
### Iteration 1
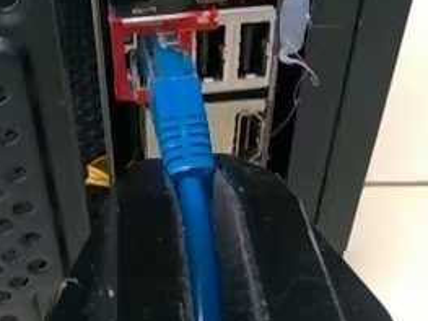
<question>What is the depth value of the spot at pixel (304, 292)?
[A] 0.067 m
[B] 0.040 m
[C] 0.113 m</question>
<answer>A</answer>
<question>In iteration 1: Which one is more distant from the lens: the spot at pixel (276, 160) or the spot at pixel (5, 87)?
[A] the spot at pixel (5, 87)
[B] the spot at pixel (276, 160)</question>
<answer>B</answer>

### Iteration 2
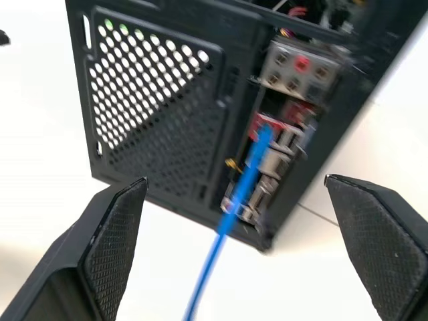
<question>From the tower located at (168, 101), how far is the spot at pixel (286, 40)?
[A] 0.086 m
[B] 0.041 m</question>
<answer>A</answer>
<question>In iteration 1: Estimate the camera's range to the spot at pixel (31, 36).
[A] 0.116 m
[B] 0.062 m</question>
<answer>A</answer>
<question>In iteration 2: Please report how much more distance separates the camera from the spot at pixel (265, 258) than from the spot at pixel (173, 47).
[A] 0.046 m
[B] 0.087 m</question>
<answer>B</answer>
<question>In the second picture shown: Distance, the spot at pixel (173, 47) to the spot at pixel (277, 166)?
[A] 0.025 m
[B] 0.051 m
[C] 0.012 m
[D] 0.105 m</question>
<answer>D</answer>
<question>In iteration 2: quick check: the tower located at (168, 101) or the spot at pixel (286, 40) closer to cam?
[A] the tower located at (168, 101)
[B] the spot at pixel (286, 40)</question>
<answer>B</answer>
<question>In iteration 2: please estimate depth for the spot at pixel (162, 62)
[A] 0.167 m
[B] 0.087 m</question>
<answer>A</answer>
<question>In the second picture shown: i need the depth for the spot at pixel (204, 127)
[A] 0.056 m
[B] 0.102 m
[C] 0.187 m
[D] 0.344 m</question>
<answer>C</answer>
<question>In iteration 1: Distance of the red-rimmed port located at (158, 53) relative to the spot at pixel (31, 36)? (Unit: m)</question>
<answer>0.024 m</answer>
